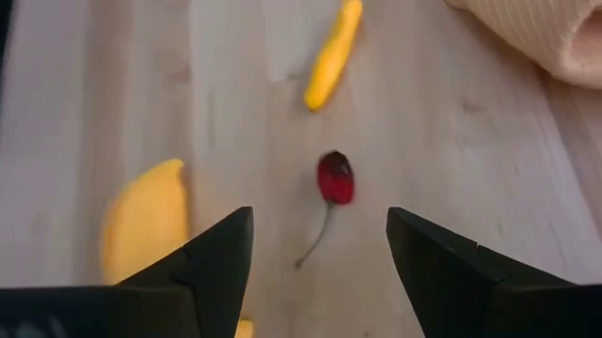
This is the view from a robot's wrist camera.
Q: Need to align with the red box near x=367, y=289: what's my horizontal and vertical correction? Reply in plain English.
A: No red box in view, so I can't say.
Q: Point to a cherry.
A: x=335, y=178
